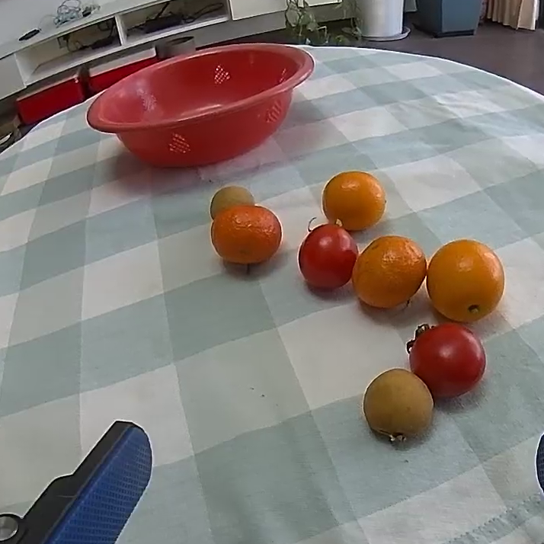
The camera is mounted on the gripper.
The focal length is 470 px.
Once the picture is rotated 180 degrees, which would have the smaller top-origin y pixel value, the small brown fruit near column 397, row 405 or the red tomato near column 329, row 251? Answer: The small brown fruit.
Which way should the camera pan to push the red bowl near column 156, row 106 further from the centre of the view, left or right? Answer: Right.
